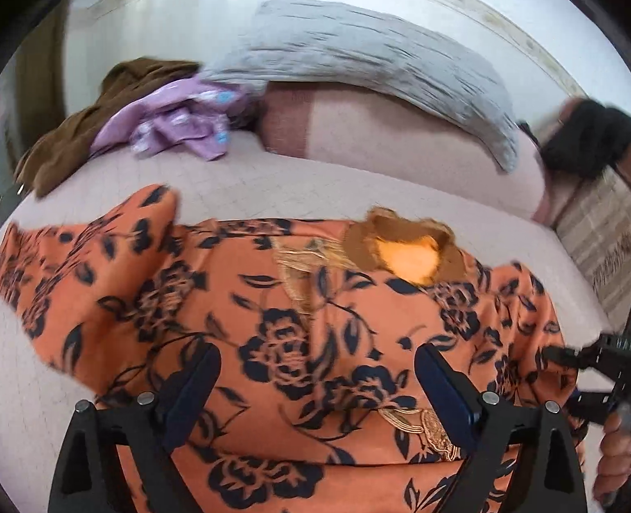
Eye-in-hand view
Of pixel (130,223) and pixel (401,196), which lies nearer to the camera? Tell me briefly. Pixel (130,223) is the nearer one.
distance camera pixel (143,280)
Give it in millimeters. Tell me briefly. Maybe 154 mm.
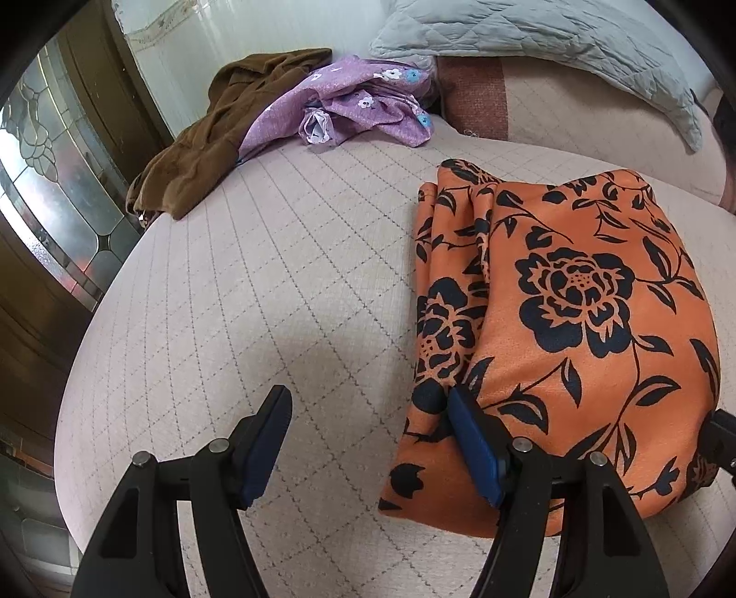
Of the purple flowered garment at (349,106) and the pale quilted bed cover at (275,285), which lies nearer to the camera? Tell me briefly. The pale quilted bed cover is the nearer one.
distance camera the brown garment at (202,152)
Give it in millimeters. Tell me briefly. Maybe 344 mm.
